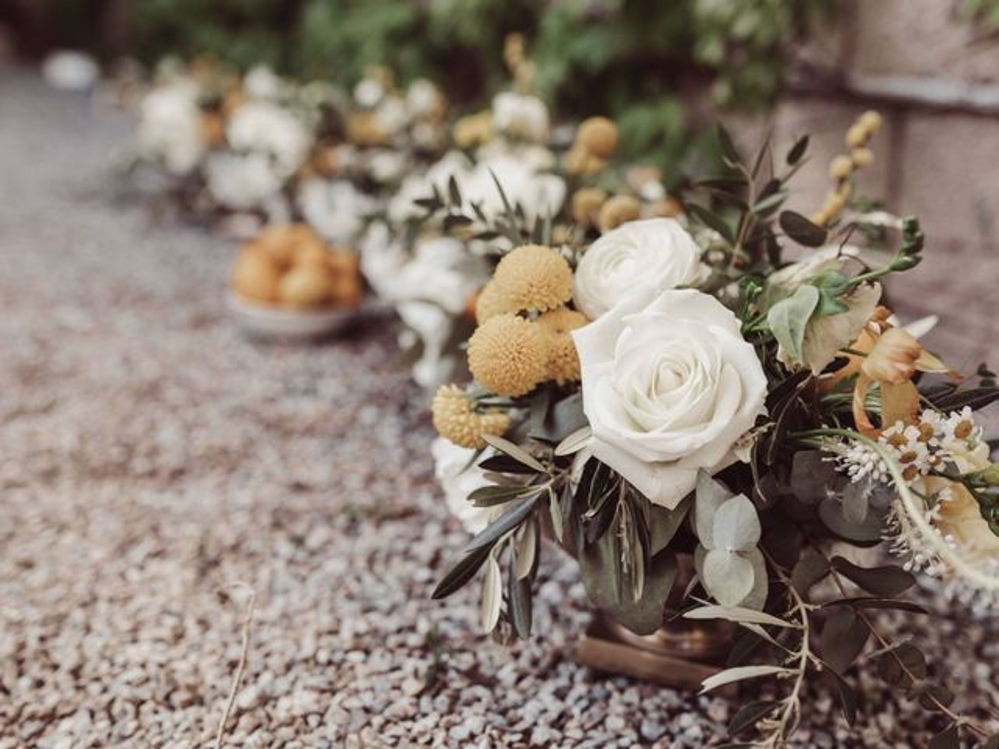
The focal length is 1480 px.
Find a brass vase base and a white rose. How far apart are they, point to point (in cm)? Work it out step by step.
Brass vase base: at (657, 653), depth: about 80.5 cm
White rose: at (668, 389), depth: about 68.4 cm
Gap in the image plane: about 14.5 cm
Depth gap = 80.5 - 68.4 = 12.1 cm
Straight-line distance = sqrt(gap in the image plane^2 + depth gap^2) = sqrt(14.5^2 + 12.1^2) = 18.9 cm
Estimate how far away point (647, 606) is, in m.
0.713
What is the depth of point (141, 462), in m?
1.051
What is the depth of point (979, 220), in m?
1.170
